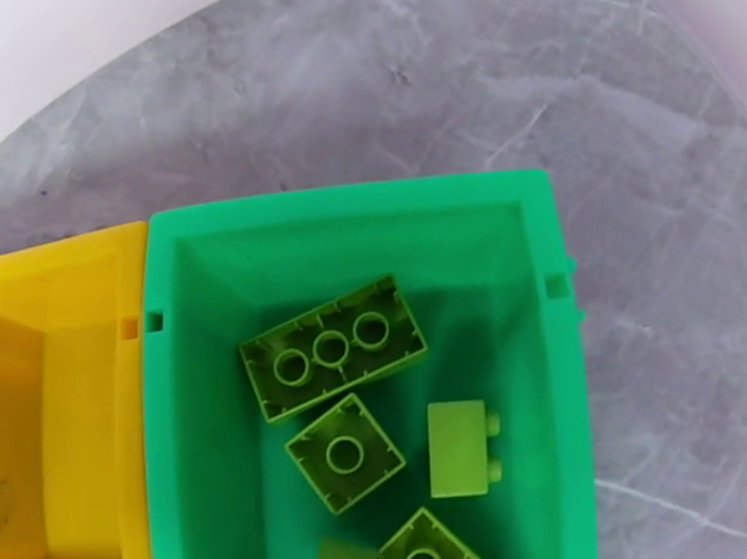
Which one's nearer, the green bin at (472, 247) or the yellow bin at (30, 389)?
the green bin
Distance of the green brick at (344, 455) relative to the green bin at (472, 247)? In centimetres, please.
8 centimetres
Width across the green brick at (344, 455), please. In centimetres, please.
3 centimetres
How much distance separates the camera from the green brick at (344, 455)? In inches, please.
7 inches
